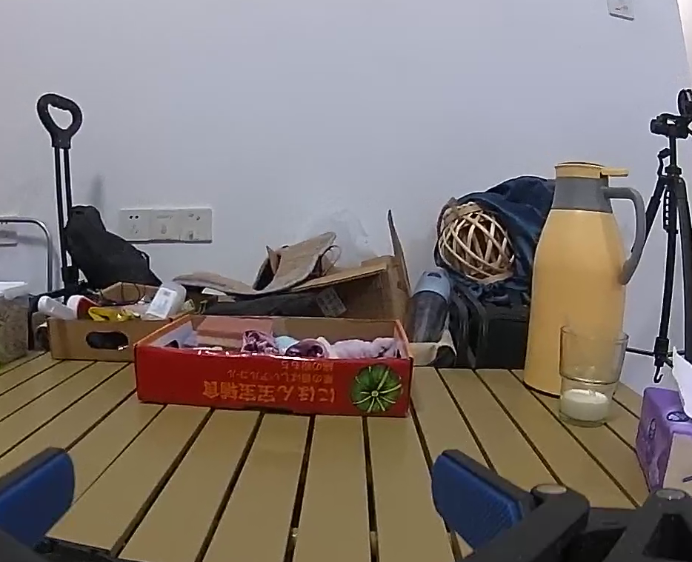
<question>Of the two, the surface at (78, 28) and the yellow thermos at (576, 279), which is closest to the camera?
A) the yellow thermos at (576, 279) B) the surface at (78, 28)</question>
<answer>A) the yellow thermos at (576, 279)</answer>
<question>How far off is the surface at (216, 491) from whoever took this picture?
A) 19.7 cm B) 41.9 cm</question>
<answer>B) 41.9 cm</answer>
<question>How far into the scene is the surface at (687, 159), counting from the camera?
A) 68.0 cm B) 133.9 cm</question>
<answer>B) 133.9 cm</answer>
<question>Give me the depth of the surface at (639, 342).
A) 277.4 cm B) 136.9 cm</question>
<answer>B) 136.9 cm</answer>
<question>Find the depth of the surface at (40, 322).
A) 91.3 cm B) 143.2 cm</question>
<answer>A) 91.3 cm</answer>
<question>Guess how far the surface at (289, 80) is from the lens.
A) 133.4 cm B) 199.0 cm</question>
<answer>A) 133.4 cm</answer>
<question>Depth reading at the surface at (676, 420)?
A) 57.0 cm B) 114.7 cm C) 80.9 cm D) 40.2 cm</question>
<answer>D) 40.2 cm</answer>
